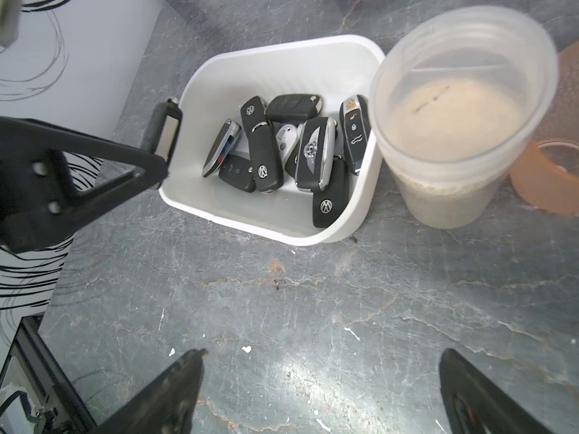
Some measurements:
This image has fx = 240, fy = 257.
Determine the vertical component, in the gripper camera image, of the white storage box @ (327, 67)'s offset from the gripper's pointing line. (in meters) Round it. Tell me briefly.
0.10 m up in the tool frame.

How far must you still advance to be level with the badge-up car key @ (315, 148)? (in meters) Round it. Tell me briefly.
About 0.17 m along the axis.

Tell me the gap between the fingertips and the black car key @ (330, 201). (in meters) Round it. Answer in a sentence.
I'd put it at 0.14 m.

How far past the fingertips, in the pointing direction, is the white storage box? (in meters) Round it. Tell me briefly.
Approximately 0.20 m.

